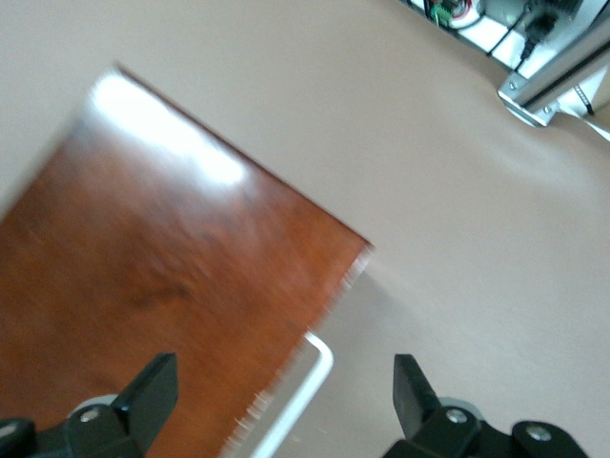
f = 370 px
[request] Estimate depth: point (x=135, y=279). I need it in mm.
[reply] Its depth is about 284 millimetres.
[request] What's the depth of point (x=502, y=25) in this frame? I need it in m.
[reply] It's 0.522 metres away.
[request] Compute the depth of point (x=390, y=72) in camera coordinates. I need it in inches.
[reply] Somewhere near 20.5 inches.
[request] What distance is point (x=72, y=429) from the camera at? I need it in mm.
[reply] 98 millimetres.
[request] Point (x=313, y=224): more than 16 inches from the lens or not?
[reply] No
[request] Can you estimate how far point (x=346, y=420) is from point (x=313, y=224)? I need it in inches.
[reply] I get 12.4 inches.
